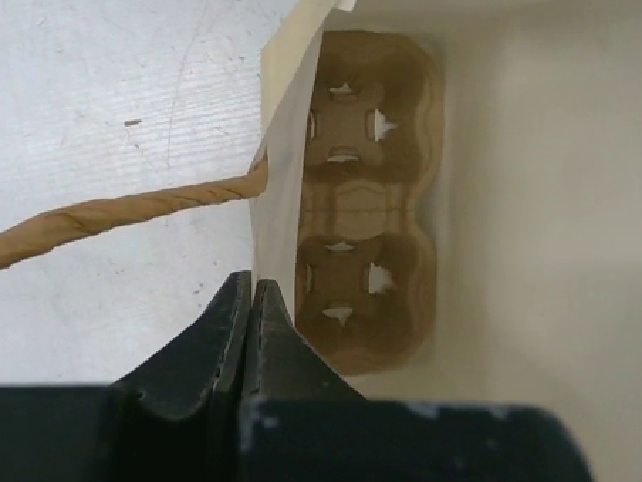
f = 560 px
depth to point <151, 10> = 38 centimeters
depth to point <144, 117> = 39 centimeters
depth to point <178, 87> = 39 centimeters
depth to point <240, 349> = 10 centimeters
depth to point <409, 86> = 22 centimeters
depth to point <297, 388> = 8 centimeters
